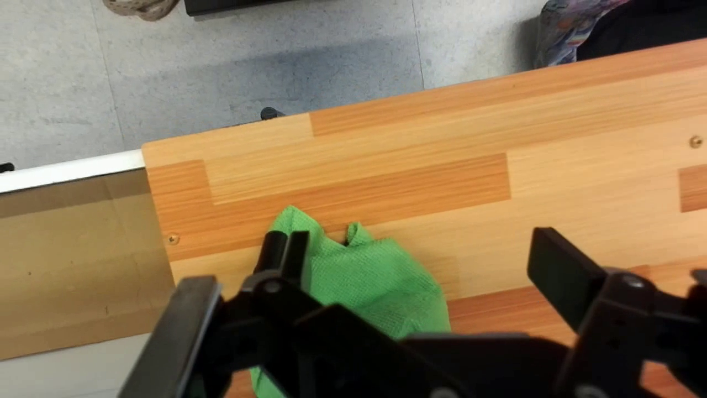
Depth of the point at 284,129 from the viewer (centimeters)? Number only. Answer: 25.3
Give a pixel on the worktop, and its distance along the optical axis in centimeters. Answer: 359,188, 26.0 centimetres
